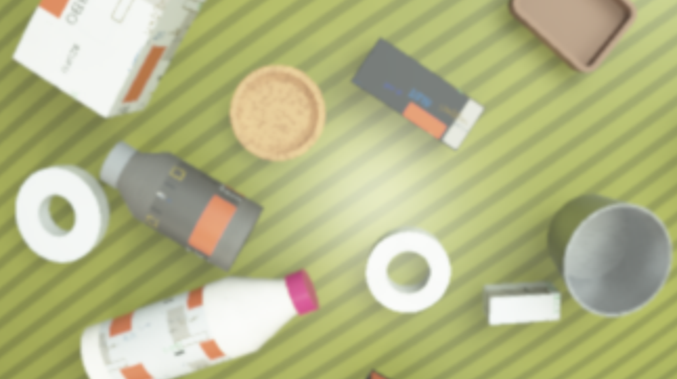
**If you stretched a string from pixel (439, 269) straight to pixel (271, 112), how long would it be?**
roughly 15.8 centimeters

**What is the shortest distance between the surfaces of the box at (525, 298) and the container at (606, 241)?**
roughly 0.8 centimeters

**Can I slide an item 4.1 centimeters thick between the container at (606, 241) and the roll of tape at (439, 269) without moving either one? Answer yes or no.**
yes

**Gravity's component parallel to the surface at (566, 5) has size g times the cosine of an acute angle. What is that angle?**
roughly 90 degrees

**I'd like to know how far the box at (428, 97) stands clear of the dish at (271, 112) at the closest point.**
roughly 2.2 centimeters

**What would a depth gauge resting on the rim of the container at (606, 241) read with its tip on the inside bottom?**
roughly 6.3 centimeters

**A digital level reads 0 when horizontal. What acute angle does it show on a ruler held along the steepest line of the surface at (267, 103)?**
roughly 0 degrees

